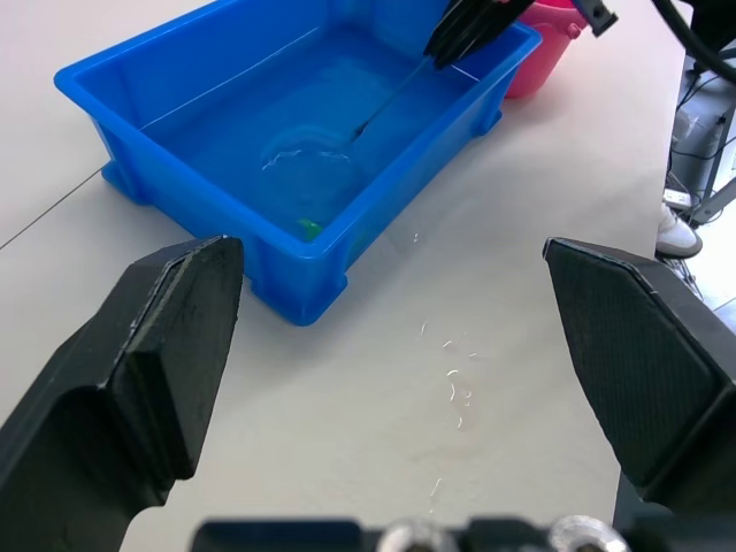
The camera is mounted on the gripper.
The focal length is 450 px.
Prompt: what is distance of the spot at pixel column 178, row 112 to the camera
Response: About 0.264 metres.

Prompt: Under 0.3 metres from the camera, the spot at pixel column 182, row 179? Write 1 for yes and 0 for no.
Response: 1

